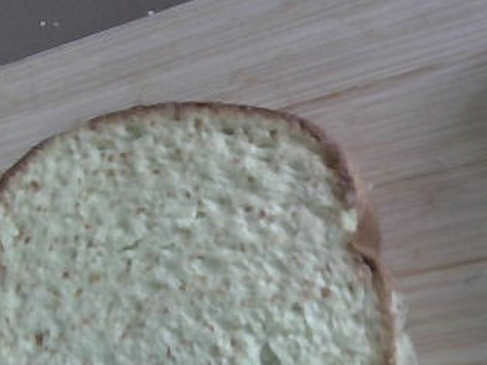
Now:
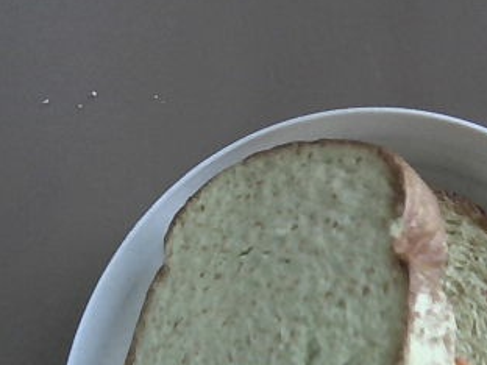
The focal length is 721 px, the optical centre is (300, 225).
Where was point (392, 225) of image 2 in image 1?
moved
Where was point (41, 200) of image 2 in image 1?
out of view
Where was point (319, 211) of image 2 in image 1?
moved
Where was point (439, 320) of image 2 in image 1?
moved
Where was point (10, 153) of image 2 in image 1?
out of view
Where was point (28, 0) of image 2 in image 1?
out of view
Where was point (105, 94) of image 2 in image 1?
out of view
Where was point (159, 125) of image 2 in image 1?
out of view
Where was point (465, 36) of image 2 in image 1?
out of view
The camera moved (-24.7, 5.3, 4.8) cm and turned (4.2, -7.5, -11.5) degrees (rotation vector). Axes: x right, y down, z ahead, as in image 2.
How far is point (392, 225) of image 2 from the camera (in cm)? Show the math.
Match in image 1: it moved, so can't triangulate
Estimated depth: about 15.0 cm
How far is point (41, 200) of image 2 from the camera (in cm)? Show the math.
Match in image 1: out of view, so can't triangulate
Estimated depth: about 32.4 cm
